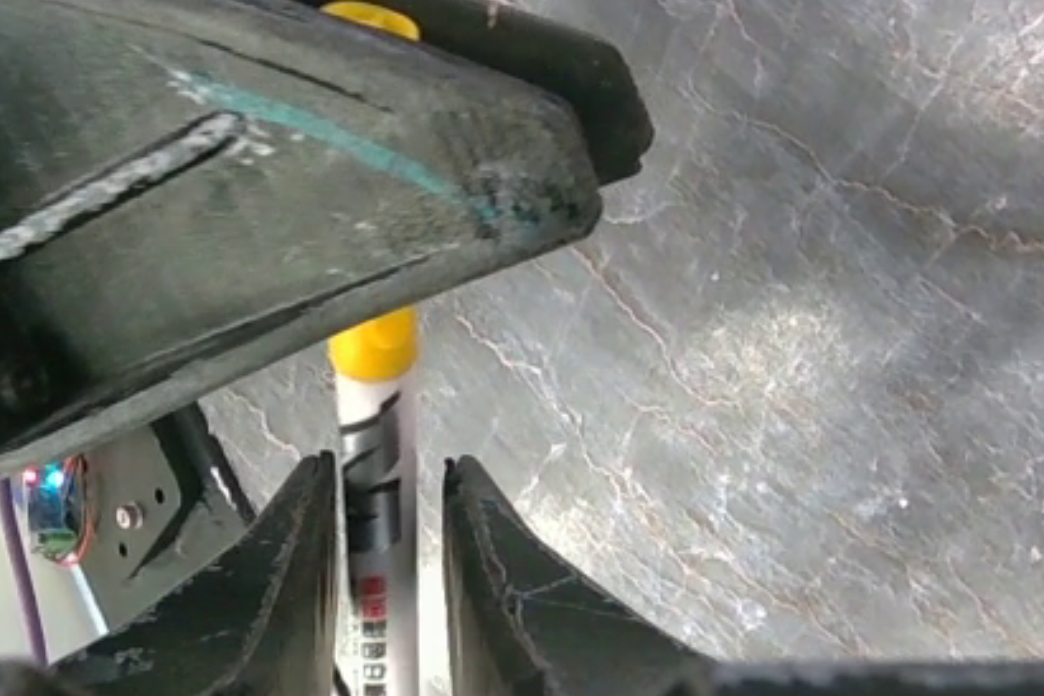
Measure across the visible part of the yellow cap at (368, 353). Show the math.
Real span ~ 1.0 cm
Edge pixels: (333, 365), (415, 337)
Apparent span = sqrt((415 - 333)**2 + (365 - 337)**2) = 87 px
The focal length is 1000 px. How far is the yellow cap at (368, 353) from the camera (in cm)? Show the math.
Distance = focal length * real span / apparent span = 1000 * 1.0 / 87 = 11.5 cm
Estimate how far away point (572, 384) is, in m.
0.239
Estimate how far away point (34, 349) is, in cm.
12.2
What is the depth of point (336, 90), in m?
0.092
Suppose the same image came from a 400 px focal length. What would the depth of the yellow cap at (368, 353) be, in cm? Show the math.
Distance = focal length * real span / apparent span = 400 * 1.0 / 87 = 4.6 cm
